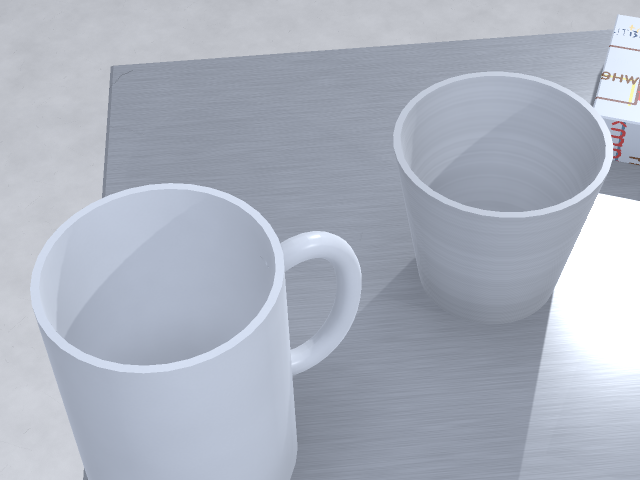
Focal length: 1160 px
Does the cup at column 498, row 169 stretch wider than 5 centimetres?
yes
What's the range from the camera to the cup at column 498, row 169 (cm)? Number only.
53
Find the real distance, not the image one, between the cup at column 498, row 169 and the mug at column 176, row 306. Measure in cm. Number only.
16
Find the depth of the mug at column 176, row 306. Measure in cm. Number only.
47
